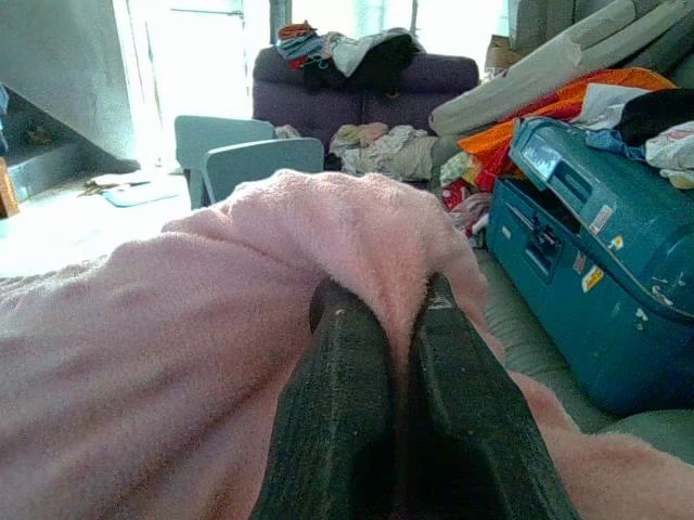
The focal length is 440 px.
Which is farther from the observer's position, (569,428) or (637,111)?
(637,111)

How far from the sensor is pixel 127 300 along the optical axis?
0.347ft

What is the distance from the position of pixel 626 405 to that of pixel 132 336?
2.012ft

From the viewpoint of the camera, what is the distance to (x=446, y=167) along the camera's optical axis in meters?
1.211

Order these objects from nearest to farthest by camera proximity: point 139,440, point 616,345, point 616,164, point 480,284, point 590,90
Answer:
point 139,440, point 480,284, point 616,345, point 616,164, point 590,90

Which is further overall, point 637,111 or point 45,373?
point 637,111

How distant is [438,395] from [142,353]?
6.7 cm

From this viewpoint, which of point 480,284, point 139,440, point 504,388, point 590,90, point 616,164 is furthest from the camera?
point 590,90

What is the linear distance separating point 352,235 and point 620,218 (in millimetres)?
617

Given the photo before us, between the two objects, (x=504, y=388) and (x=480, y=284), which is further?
(x=480, y=284)

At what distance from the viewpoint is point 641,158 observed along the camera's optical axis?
0.675m

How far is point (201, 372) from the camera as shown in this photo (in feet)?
0.307

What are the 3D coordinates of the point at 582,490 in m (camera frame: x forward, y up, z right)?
(0.081, -0.043, 0.043)

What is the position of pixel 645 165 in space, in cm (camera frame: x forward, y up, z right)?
(66.8, 14.5, 45.4)

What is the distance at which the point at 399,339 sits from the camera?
2.84 inches

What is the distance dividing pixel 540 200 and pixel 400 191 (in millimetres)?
802

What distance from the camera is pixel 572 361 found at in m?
0.636

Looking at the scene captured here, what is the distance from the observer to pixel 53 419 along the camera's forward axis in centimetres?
8.7

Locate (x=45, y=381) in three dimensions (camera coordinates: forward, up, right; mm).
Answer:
(92, -26, -64)

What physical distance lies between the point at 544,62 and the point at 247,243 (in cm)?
140.2

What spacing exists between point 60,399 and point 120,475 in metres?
0.022

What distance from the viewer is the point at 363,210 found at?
9.5 centimetres

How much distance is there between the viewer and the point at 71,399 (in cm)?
8.9
